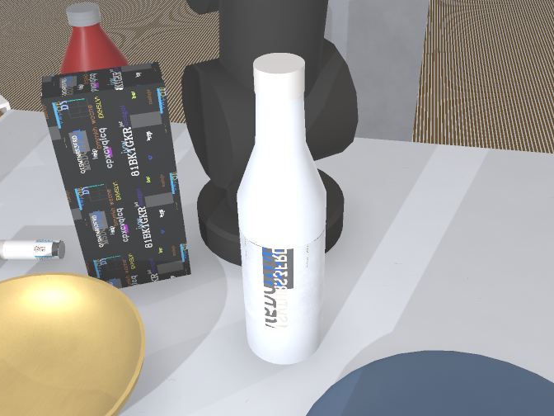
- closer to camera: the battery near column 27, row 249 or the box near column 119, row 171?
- The box.
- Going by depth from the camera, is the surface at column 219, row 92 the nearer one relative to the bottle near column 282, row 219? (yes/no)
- No.
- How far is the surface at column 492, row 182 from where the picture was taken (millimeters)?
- About 663 mm.
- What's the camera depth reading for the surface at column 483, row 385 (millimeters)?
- About 438 mm.
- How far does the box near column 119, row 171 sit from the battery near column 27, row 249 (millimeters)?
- About 154 mm.
